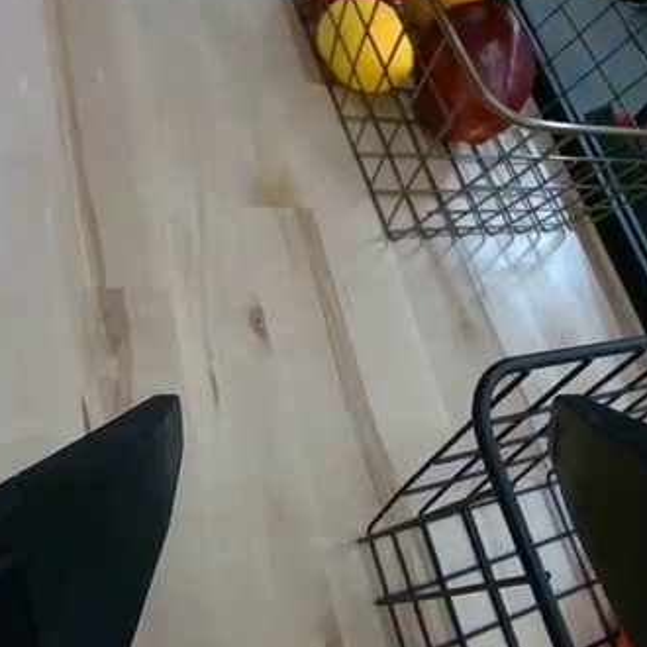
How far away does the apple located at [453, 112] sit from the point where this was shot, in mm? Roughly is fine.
397

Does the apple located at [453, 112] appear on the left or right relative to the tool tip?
right

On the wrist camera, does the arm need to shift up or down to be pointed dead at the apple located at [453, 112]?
up

